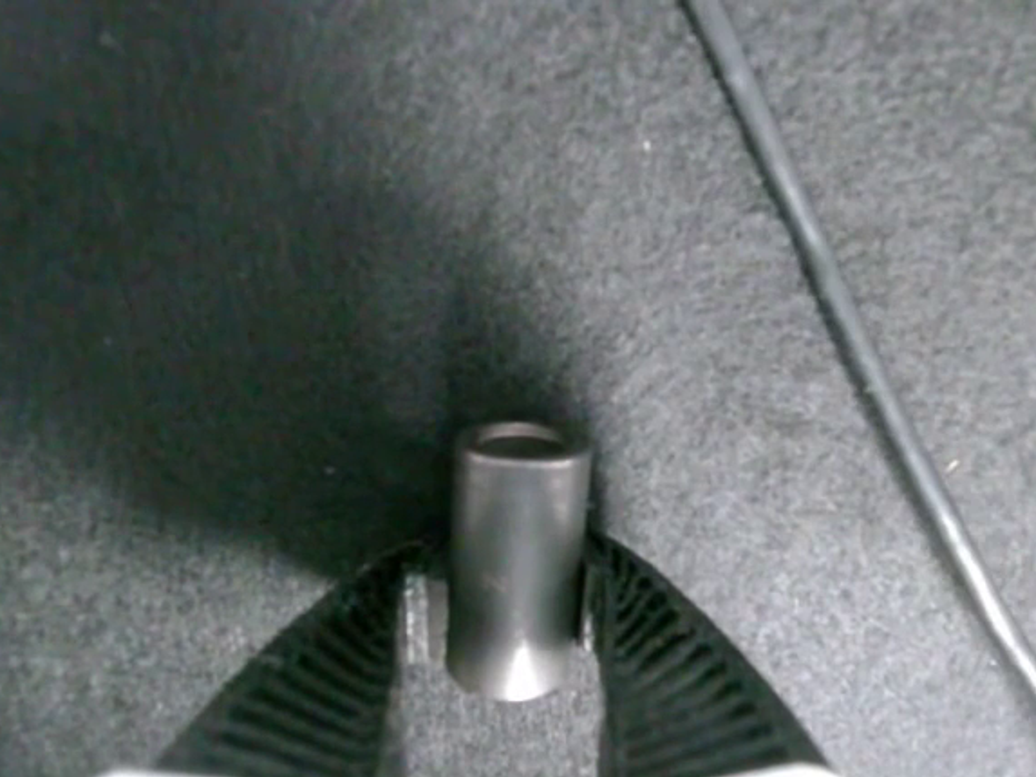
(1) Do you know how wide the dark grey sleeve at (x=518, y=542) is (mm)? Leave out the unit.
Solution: 18
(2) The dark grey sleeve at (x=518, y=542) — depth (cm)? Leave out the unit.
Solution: 10.8
